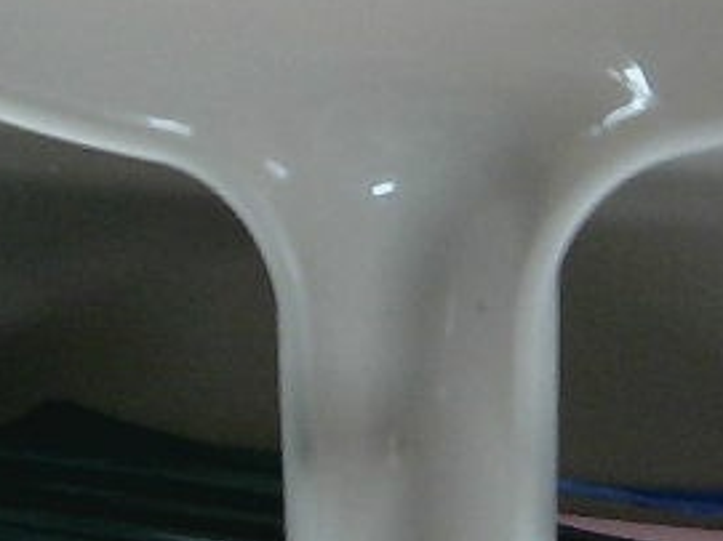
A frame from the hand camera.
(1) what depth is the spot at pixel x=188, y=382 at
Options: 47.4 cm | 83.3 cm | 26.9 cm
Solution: 26.9 cm
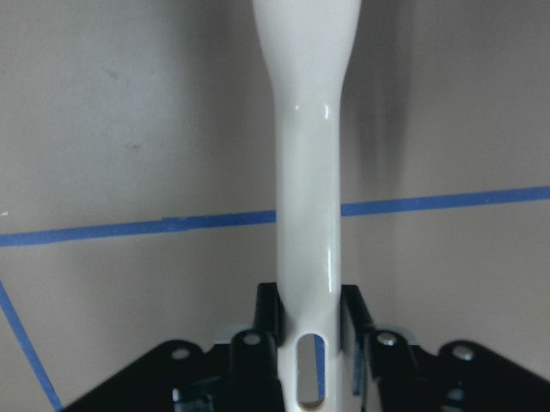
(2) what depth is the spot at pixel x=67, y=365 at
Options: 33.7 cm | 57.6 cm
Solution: 33.7 cm
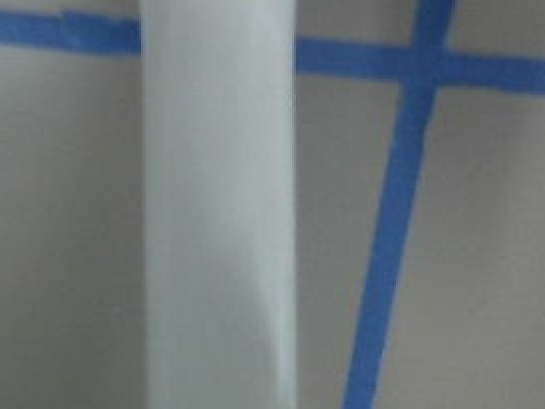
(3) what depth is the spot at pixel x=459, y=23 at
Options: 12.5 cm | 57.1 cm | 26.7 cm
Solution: 26.7 cm
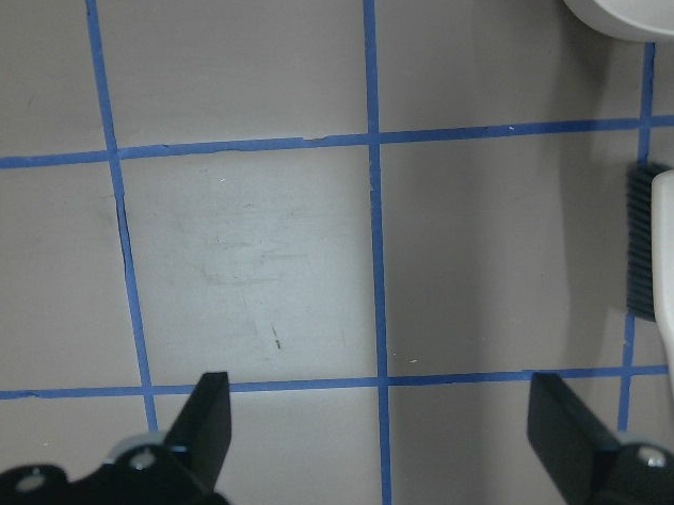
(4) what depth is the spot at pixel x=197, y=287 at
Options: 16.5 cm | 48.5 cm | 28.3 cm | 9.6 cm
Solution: 48.5 cm
